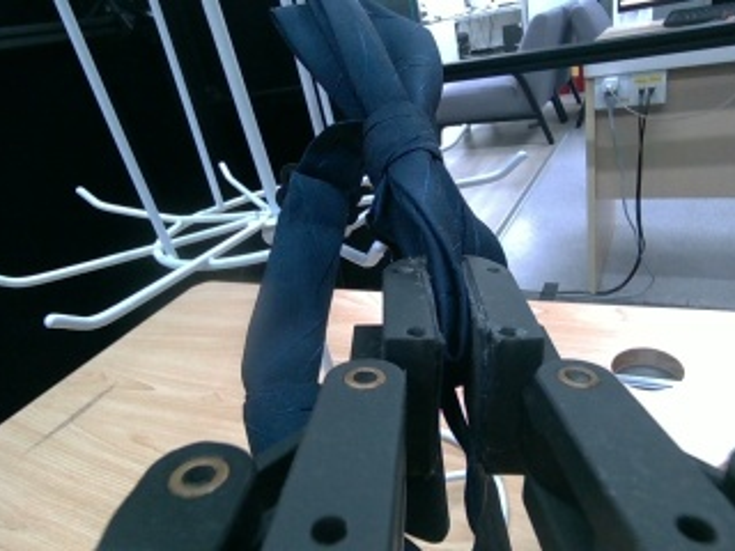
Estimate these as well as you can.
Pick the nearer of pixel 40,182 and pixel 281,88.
pixel 40,182
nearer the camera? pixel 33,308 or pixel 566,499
pixel 566,499
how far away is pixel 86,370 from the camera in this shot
around 548 mm
